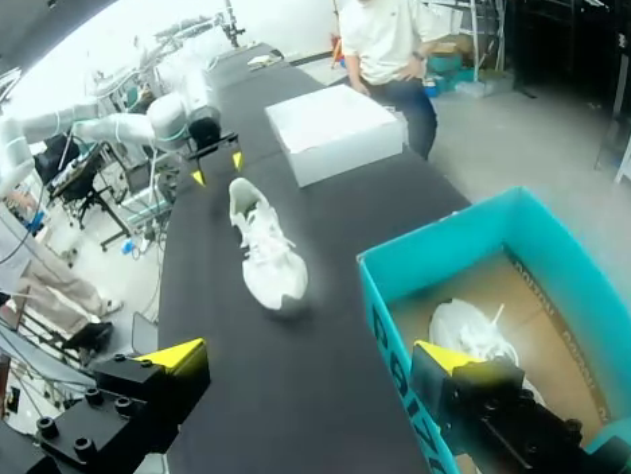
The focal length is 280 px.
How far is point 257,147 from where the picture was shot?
908 millimetres

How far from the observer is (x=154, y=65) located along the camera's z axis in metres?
1.36

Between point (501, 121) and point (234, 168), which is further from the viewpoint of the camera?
point (501, 121)

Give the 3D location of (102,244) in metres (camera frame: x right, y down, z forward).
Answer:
(-1.969, 0.057, 2.100)

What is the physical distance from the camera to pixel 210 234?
2.168 feet

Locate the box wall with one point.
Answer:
(411, 361)

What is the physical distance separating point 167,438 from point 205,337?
456mm

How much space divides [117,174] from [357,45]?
3.63m

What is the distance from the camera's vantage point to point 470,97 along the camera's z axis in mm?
2501

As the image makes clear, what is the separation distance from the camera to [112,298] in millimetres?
1698

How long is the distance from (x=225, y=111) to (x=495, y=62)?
3215 millimetres

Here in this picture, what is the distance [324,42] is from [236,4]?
66.96 inches

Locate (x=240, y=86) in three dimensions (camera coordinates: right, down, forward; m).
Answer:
(-0.479, -0.961, 1.595)

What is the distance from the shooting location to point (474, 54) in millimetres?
2401

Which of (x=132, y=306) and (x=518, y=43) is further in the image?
(x=518, y=43)

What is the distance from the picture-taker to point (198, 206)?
0.76 m

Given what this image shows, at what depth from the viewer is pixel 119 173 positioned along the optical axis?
10.775 feet

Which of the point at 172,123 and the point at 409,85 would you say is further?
the point at 409,85
